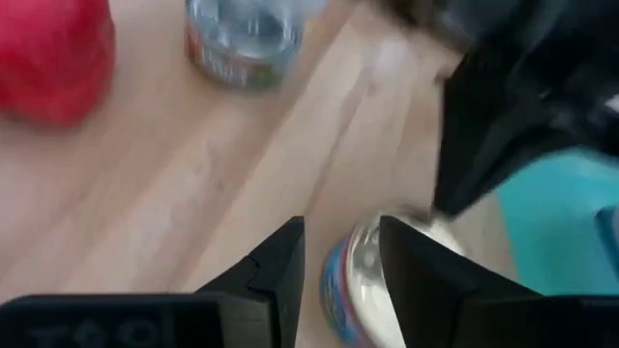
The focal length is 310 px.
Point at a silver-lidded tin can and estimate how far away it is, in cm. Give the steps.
Position in the image: (244, 37)
Edges: (186, 44), (300, 44)
Apparent size = 300 - 186 = 114 px
True size ≈ 7.8 cm
Distance = focal length × true size / apparent size = 310 × 7.8 / 114 = 21.2 cm
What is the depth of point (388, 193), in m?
0.23
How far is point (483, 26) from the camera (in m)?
0.14
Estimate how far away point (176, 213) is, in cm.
16.6
